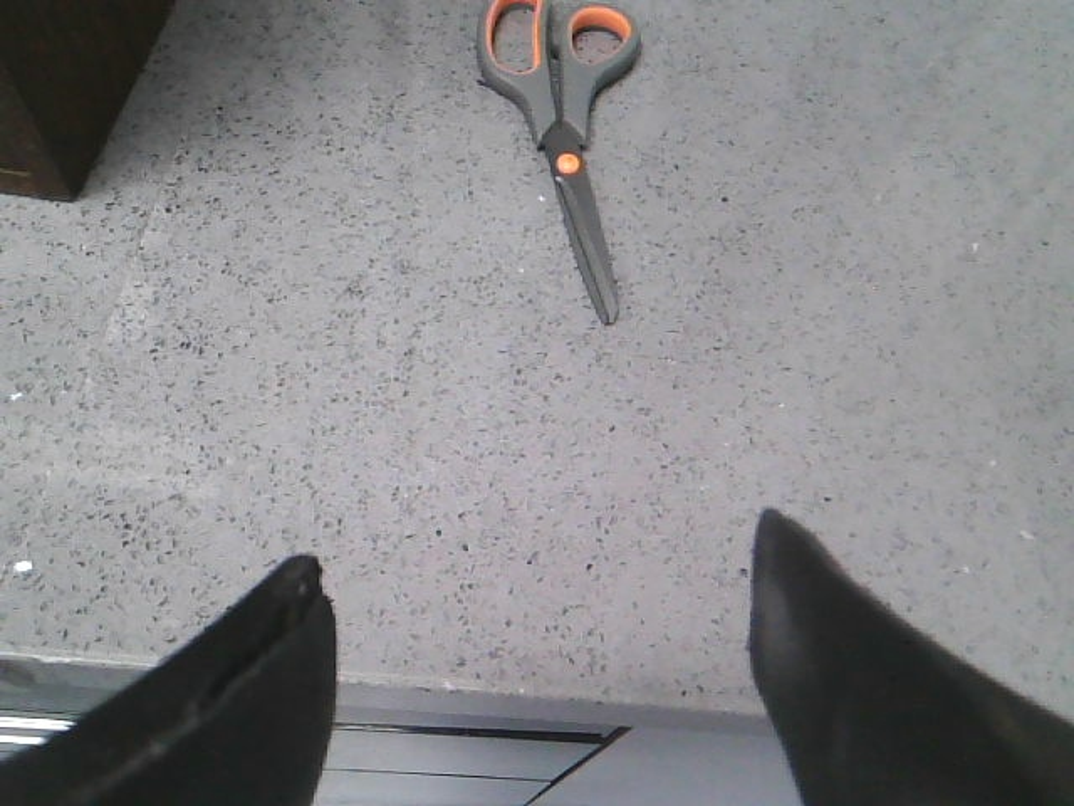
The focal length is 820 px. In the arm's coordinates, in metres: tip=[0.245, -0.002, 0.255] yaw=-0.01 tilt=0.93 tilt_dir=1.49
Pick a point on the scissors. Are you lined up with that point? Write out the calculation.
Scissors: at (554, 104)
Going straight down, the gripper lands at: (506, 770)
Error right in the image ≈ 0.019 m
Error up in the image ≈ 0.273 m
Image right, in the arm's axes = (cos(yaw), sin(yaw)) = (cos(-0.01), sin(-0.01)) = (1.000, -0.010)
Image up, in the arm's axes = (-sin(yaw), cos(yaw)) = (0.010, 1.000)
Move = error right * image right + error up * image up = 0.019 * (1.000, -0.010) + 0.273 * (0.010, 1.000) = (0.022, 0.273) m
Goal = tip + move = (0.245, -0.002) + (0.022, 0.273) = (0.267, 0.271) m
Distance to move = sqrt(0.022^2 + 0.273^2) = 0.274 m
Lined up (within 0.02 m)? 0.274 >= 0.02, so no
